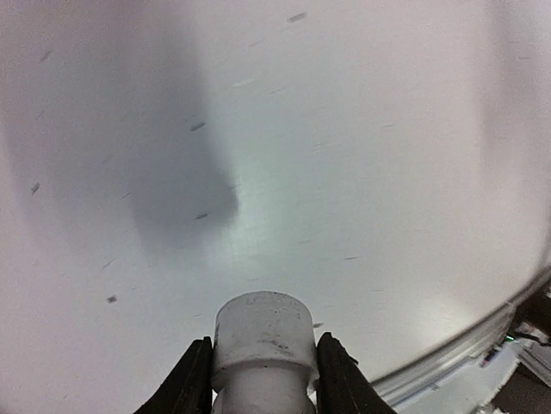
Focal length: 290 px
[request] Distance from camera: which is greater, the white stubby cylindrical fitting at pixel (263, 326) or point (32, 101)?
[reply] point (32, 101)
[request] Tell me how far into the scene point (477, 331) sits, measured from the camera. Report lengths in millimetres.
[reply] 322 mm
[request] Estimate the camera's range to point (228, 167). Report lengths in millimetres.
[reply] 151 mm
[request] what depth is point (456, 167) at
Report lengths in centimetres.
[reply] 20.3 cm
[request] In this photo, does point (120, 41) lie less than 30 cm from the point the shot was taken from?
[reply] yes
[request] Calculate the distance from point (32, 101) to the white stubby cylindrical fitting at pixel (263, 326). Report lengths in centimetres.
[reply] 14.8 cm
